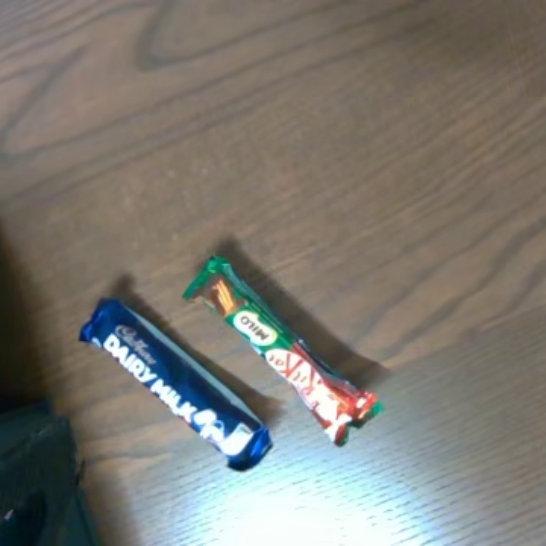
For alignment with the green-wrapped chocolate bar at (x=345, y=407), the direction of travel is right.
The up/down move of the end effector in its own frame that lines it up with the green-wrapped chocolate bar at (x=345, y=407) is 4.7 inches down.
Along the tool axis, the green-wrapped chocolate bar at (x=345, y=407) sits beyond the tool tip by 6.1 inches.
